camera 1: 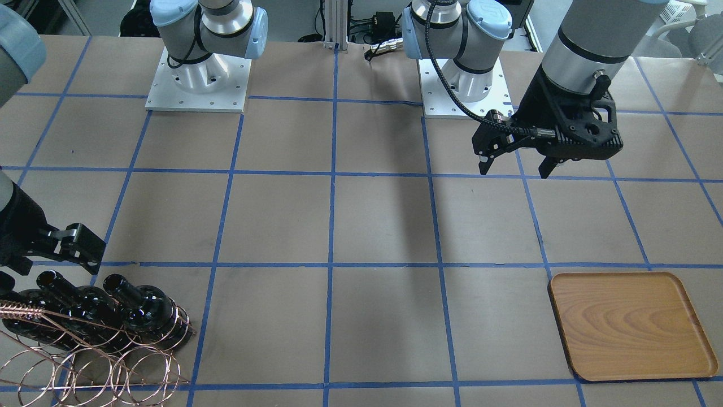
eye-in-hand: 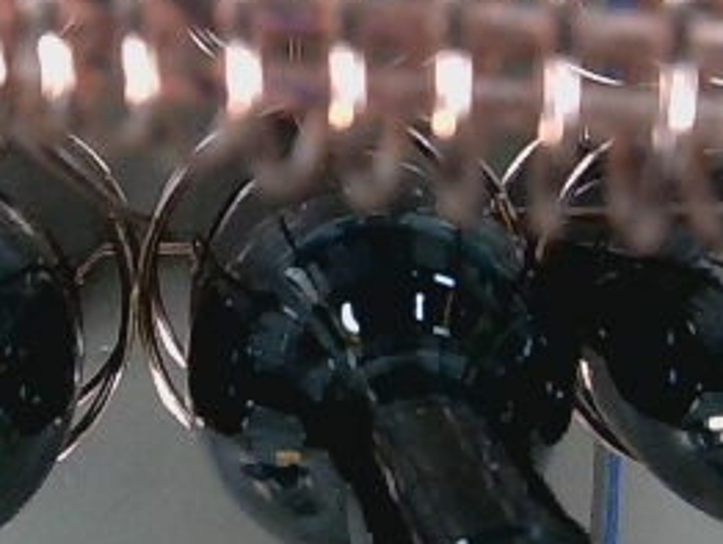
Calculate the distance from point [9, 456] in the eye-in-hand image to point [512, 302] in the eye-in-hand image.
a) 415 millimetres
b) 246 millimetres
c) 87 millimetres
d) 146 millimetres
c)

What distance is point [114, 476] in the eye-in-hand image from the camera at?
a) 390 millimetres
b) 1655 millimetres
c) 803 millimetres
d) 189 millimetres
a)

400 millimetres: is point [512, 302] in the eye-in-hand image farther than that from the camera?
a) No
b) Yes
a)

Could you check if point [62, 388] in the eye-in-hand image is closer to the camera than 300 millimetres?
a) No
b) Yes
b)

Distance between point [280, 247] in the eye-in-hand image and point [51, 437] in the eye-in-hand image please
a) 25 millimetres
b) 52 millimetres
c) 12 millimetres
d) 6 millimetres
b)

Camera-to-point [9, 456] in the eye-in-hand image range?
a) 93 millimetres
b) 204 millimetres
b)

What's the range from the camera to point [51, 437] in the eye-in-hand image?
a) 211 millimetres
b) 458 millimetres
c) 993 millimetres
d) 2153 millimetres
a)

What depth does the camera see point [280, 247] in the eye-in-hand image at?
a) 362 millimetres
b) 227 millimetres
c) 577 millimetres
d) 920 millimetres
b)

